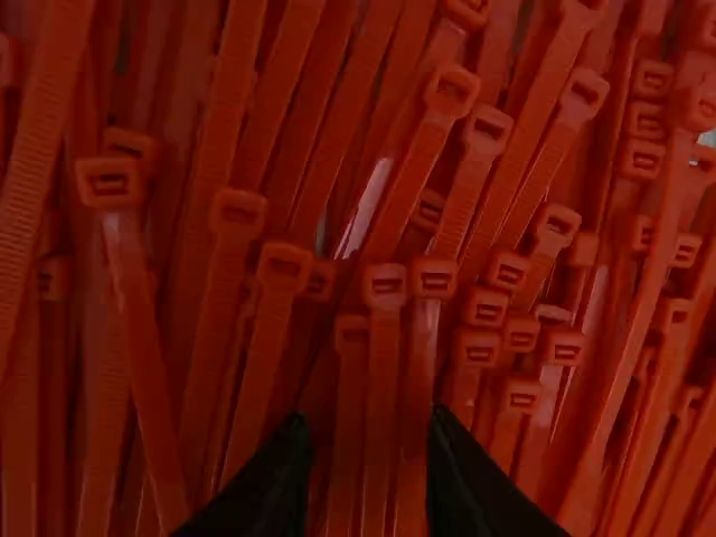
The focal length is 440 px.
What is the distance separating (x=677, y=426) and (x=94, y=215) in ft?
0.45

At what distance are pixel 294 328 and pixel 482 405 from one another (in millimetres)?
46

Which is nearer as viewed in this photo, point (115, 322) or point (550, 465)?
point (115, 322)

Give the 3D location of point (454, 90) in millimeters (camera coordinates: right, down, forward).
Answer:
(17, -35, 83)

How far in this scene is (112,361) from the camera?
8.1 cm

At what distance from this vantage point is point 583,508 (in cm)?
10.5

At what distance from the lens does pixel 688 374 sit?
106mm

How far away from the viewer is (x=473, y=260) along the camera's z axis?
0.09 m

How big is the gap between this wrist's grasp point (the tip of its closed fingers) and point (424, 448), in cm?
1.3

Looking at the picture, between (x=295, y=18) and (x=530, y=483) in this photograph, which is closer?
(x=295, y=18)

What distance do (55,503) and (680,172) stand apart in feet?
0.48

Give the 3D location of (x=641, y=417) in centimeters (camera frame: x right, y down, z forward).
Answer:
(6.5, 3.4, 10.2)

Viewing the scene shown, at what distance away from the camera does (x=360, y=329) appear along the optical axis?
88 millimetres

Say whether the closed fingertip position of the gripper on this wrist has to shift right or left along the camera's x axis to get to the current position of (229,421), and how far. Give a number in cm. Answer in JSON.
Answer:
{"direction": "left", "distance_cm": 2.8}

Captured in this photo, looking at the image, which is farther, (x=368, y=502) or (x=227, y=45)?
(x=368, y=502)

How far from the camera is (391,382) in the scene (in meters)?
0.09

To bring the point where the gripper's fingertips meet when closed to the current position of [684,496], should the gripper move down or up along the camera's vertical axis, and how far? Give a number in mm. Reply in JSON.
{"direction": "down", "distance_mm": 23}

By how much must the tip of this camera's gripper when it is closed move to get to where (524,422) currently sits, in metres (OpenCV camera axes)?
(0.036, 0.000, 0.006)

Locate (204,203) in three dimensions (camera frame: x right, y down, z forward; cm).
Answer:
(-3.0, -1.3, 7.9)

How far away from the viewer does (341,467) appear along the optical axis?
0.307 feet

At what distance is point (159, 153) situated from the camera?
0.08 meters

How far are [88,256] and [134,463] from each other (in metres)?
0.04

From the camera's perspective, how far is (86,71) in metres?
0.07

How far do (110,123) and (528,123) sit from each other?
0.260 ft
